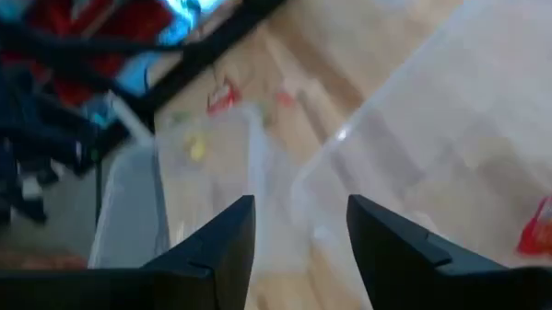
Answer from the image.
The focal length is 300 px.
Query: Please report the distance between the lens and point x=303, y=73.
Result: Around 50.9 centimetres.
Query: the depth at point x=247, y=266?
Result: Around 8.7 centimetres.
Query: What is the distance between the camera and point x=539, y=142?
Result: Around 30.0 centimetres.
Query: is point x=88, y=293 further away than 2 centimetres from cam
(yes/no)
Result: Yes.
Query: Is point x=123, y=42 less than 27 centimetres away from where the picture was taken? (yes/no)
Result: No.
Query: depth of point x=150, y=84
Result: Around 75.0 centimetres.
